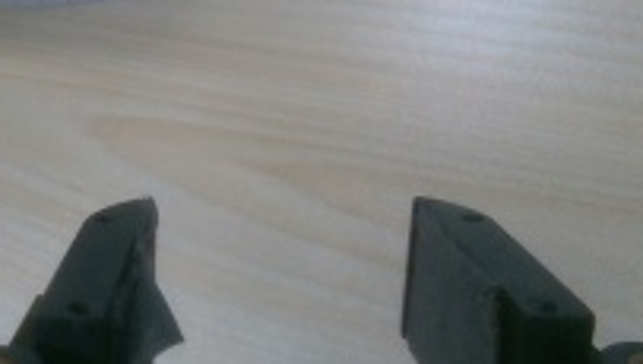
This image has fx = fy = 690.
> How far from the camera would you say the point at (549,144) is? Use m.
About 0.157 m
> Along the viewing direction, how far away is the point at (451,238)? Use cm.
About 8.9 cm
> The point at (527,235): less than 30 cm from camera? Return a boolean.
True
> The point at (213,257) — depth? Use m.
About 0.148 m
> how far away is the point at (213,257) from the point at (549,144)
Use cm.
About 7.7 cm
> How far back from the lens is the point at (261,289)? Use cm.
About 14.2 cm
